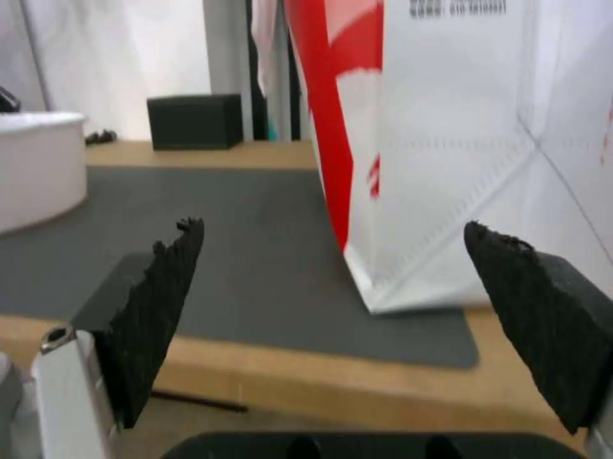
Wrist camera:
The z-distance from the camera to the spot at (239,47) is 38.5 inches.
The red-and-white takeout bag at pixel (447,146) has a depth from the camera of 8.4 inches.
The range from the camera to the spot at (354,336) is 9.5 inches.
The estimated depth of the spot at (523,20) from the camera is 7.6 inches.
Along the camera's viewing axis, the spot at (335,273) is 12.3 inches out.
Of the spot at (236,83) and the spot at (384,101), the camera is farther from the spot at (236,83).
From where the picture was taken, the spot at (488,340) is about 9.0 inches away.
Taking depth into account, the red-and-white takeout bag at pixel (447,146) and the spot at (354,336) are 4.9 inches apart.
